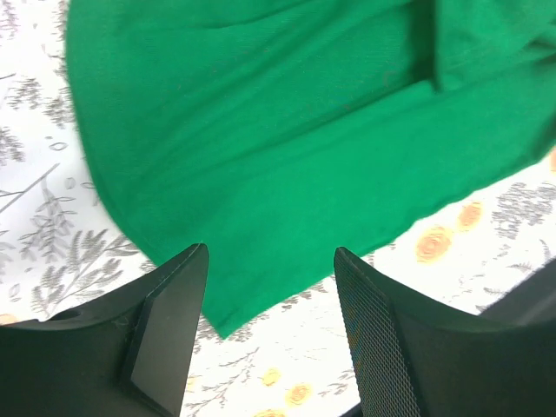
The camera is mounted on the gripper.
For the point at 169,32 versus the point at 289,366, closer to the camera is the point at 169,32.
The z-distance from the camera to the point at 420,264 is 28.9 centimetres.
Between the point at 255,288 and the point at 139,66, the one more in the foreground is the point at 139,66.
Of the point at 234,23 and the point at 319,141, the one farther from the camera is the point at 319,141.
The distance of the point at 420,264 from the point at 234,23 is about 23.4 centimetres.
